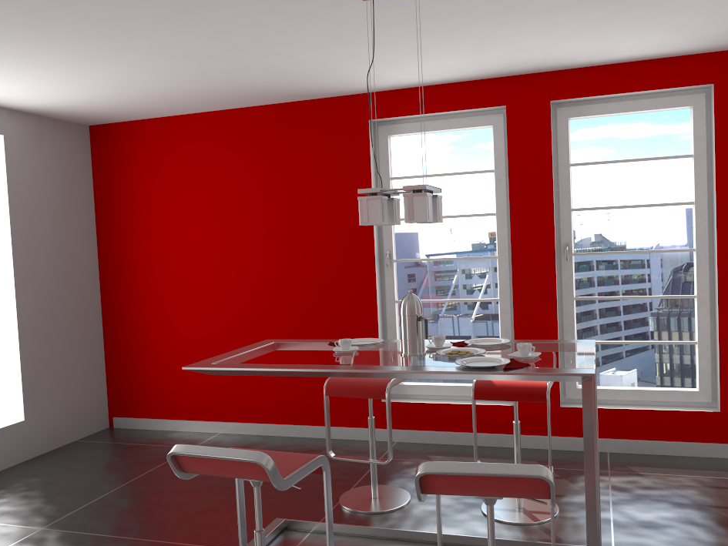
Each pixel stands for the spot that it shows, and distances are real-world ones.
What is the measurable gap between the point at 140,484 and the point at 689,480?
342 cm

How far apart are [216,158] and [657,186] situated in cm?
329

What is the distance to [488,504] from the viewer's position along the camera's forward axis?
2.16 m

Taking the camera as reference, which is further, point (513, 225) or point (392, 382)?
point (513, 225)

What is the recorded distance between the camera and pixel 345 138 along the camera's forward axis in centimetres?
511

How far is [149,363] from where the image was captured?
579 centimetres

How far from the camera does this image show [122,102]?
16.5 feet

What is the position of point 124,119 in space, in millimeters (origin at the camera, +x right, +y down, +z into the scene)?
(-1970, -1261, 5656)

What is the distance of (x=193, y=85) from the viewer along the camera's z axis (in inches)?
181

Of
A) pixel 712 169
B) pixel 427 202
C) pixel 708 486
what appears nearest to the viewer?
pixel 427 202

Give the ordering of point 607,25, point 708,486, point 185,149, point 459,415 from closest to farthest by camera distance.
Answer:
point 607,25 → point 708,486 → point 459,415 → point 185,149

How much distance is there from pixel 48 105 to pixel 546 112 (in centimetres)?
356

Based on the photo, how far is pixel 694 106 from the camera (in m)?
4.44

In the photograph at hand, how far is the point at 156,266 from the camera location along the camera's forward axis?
5.71 metres

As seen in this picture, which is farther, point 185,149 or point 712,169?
point 185,149

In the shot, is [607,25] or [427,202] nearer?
[427,202]

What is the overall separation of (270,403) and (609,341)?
262 cm

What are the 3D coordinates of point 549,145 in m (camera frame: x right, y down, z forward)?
(1.26, -0.87, 4.64)

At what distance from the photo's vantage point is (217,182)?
216 inches

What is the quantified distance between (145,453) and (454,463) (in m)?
3.78

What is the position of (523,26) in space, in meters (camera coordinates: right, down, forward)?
(0.84, -1.30, 3.60)

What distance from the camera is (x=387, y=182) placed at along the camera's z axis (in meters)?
5.14

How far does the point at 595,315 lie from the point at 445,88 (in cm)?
191
